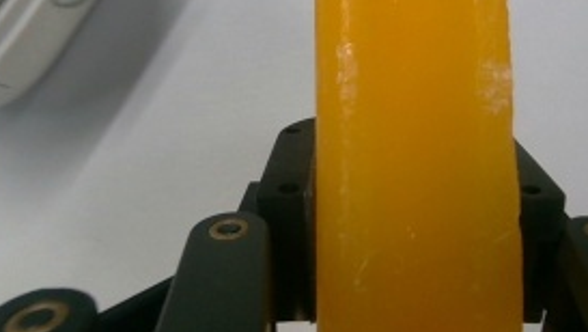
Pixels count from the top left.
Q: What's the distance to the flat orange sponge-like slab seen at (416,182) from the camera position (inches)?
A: It's roughly 2.5 inches from the lens.
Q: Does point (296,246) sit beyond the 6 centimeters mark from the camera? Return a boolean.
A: True
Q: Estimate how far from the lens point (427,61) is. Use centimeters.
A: The depth is 6.4 centimeters.
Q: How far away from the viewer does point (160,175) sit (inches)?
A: 7.7 inches or so.
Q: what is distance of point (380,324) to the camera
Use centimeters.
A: 6.5 centimeters from the camera.
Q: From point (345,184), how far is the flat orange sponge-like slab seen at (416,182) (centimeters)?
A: It comes to 1.0 centimeters.
